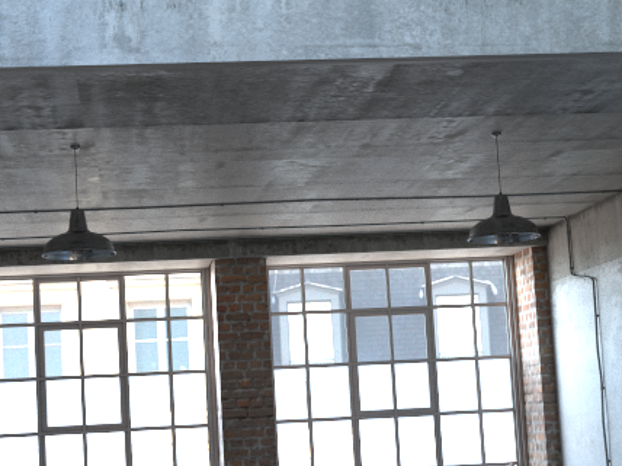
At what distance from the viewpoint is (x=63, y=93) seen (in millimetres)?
5637

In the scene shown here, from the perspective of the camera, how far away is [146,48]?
528 cm

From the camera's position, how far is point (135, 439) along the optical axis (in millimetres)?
13961

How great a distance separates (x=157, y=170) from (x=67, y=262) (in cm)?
385

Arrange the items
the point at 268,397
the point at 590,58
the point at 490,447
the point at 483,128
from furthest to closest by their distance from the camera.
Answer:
1. the point at 490,447
2. the point at 268,397
3. the point at 483,128
4. the point at 590,58

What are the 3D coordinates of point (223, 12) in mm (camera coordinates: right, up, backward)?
(-364, 907, -5345)

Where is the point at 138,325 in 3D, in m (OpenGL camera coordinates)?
(-1.91, -1.03, -14.16)

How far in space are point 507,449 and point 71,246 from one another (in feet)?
24.7

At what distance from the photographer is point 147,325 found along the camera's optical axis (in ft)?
46.5

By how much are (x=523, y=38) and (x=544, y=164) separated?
5093 mm

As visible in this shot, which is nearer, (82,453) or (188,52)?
(188,52)

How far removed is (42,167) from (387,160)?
8.53 feet

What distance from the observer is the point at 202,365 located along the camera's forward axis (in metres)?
14.2

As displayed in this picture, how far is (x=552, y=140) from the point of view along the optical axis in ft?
31.4

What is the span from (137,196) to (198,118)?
4652mm

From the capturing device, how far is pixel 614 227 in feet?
39.9

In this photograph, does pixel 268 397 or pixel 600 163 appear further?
pixel 268 397

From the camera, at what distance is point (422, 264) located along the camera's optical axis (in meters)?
14.7

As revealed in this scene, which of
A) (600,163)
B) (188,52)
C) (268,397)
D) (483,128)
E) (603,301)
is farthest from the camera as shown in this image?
(268,397)

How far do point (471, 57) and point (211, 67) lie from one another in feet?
3.58

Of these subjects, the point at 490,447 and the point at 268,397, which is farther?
the point at 490,447

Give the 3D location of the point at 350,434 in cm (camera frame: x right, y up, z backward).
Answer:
(44, -225, -1429)

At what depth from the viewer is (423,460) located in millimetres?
14363
